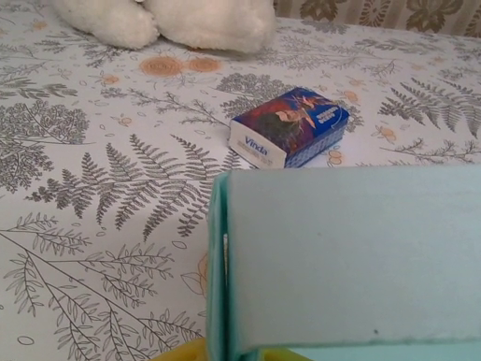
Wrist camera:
Prompt: From the camera's point of view, which is nearer: the paper box at <369, 271> or the bear at <174, 19>?
Response: paper box

Prompt: From where this photo was taken, how far away is the fern cloth at <34, 235> (cm)?
Response: 20.8

Prompt: So how long's the blue packet at <290, 126> (cm)?
Response: 8.4

Prompt: Estimate the real-world distance between the blue packet at <290, 126> and the paper box at <369, 271>. (in cm)
Response: 20.5

